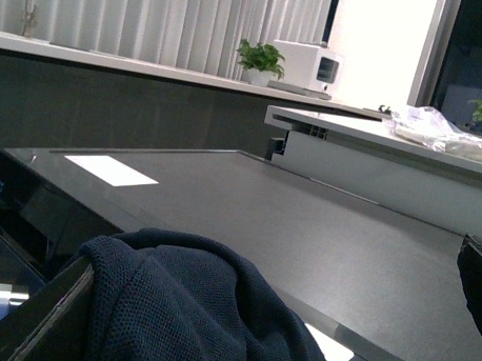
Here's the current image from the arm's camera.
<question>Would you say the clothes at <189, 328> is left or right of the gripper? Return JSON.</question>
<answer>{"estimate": "left"}</answer>
